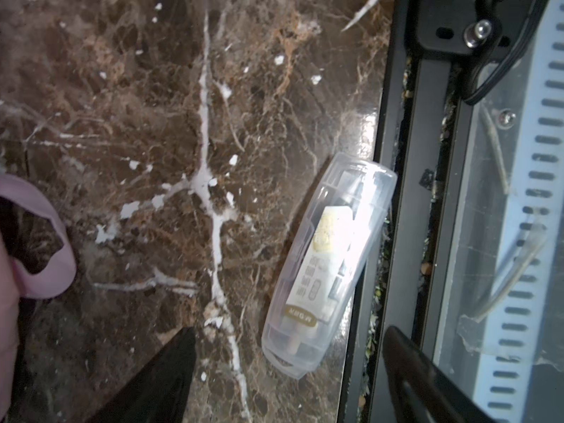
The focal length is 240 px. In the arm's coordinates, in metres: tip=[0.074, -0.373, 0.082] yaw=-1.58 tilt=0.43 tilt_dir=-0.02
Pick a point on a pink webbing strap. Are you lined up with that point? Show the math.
Pink webbing strap: pixel (46, 284)
Spot straight below the gripper: (284, 287)
Offset right in the picture ≈ -0.144 m
Offset up in the picture ≈ 0.006 m
Picture right, in the arm's axes = (cos(yaw), sin(yaw)) = (cos(-1.58), sin(-1.58)) = (-0.009, -1.000)
Picture up, in the arm's axes = (-sin(yaw), cos(yaw)) = (1.000, -0.009)
Move = offset right × picture right + offset up × picture up = -0.144 × (-0.009, -1.000) + 0.006 × (1.000, -0.009) = (0.007, 0.144) m
Target = tip + move = (0.074, -0.373) + (0.007, 0.144) = (0.081, -0.229) m
Length of the move = √(0.007² + 0.144²) = 0.144 m
Lined up (within 0.02 m)? 0.144 ≥ 0.02, so no
